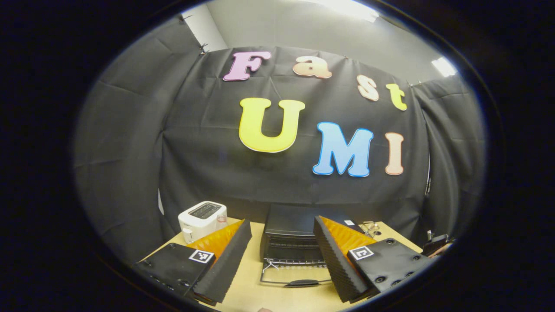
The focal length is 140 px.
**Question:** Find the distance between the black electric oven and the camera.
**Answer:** Depth: 0.384 metres.

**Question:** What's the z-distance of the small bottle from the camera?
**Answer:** The camera can't see the small bottle from here.

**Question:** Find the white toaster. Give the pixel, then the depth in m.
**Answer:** 201,219, 0.409 metres

